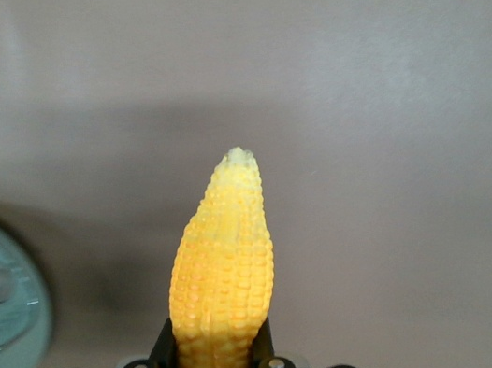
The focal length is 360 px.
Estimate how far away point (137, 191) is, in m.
0.382
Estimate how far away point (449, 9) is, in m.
0.310
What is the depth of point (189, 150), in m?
0.366
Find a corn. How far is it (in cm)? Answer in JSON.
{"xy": [222, 282], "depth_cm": 13.4}
